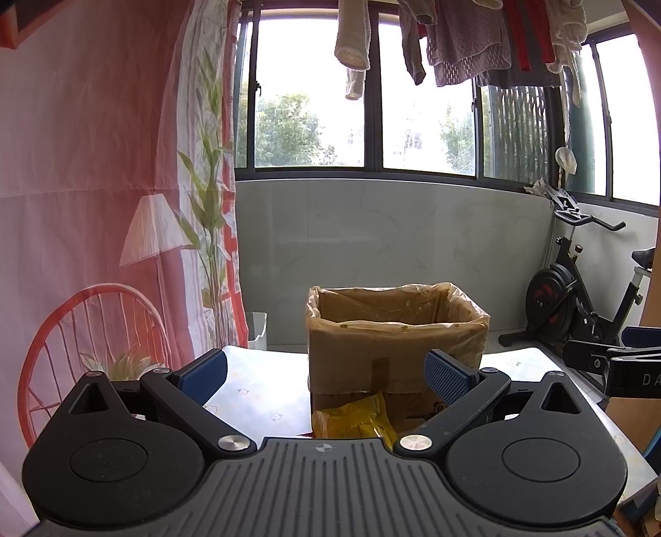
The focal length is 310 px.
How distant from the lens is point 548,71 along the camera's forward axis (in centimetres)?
93.3

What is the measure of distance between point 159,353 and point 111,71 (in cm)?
53.2

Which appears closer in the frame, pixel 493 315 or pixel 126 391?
pixel 126 391

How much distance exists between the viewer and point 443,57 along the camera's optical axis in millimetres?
1177

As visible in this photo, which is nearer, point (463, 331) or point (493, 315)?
point (463, 331)

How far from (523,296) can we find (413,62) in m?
1.747

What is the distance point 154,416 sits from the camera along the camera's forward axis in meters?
0.084

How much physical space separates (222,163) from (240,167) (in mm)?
921

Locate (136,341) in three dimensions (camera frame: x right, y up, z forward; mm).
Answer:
(-334, -108, 469)

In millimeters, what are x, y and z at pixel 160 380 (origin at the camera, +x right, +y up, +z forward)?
(-54, -33, 88)

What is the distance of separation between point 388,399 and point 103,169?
1.921 ft

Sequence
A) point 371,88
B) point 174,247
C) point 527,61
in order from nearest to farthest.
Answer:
point 174,247 < point 527,61 < point 371,88

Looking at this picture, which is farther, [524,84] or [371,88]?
[371,88]

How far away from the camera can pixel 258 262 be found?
68.07 inches

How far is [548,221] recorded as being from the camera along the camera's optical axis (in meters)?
1.730

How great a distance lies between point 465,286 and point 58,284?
1994mm

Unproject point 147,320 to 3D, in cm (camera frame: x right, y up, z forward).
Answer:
(-33.2, -7.5, 51.0)

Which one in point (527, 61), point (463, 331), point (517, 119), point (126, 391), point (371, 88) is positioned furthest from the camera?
point (517, 119)

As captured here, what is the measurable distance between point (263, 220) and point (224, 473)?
1.685 meters

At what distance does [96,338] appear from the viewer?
14.29 inches

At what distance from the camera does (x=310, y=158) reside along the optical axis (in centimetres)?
171.0

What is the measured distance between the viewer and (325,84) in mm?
1573

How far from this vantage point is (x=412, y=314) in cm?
63.7
